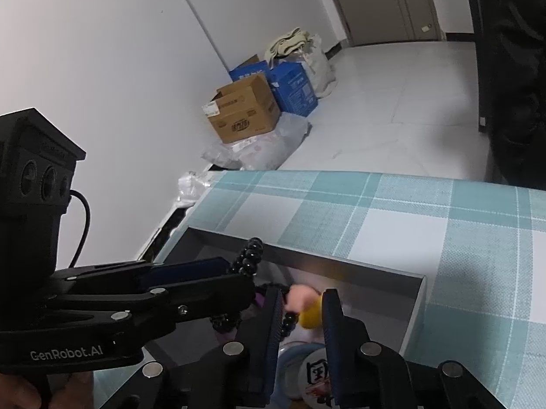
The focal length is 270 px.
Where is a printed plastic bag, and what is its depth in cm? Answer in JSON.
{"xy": [266, 151], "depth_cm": 103.0}
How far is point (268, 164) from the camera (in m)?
1.040
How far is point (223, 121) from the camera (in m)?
1.048
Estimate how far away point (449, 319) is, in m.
0.145
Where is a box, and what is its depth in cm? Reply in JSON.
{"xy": [244, 108], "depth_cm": 100.0}
